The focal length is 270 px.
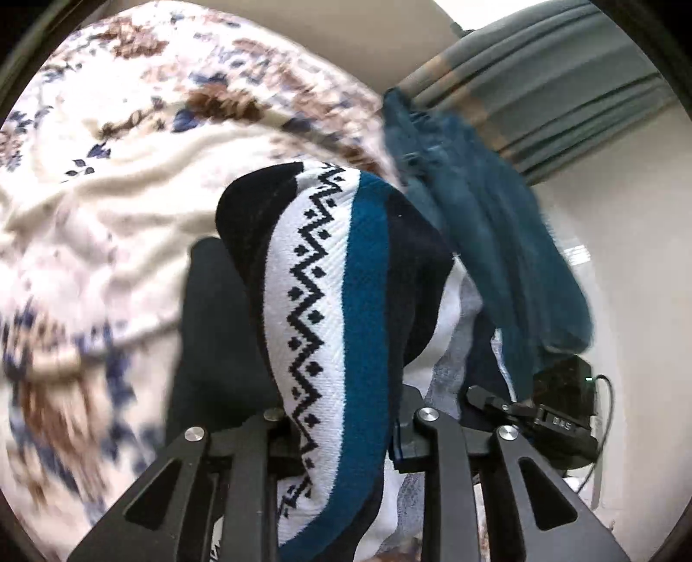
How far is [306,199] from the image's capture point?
72mm

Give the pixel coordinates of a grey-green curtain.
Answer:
[540, 78]

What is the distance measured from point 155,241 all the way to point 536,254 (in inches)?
30.39

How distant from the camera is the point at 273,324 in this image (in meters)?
0.069

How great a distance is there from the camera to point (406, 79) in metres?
0.820

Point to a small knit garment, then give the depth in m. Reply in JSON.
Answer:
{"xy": [328, 311], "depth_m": 0.066}

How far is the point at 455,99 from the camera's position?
87.3 cm

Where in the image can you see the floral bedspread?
[108,182]

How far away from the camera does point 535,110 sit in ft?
2.712

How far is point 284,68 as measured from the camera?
19.67 inches

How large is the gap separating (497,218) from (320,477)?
674 millimetres

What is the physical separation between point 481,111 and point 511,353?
1102mm

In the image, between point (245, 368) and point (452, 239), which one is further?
point (452, 239)

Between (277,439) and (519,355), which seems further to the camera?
(519,355)

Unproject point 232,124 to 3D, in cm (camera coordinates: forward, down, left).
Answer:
(33.9, -27.2, 18.4)

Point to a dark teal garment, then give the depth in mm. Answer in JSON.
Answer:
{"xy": [484, 241], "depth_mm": 522}

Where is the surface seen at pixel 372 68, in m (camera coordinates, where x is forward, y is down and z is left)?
(0.842, -0.964, -0.116)

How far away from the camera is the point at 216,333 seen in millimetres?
208

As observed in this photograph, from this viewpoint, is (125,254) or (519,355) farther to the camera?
(519,355)

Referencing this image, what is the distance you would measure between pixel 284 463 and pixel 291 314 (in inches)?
1.83

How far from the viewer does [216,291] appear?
0.223m
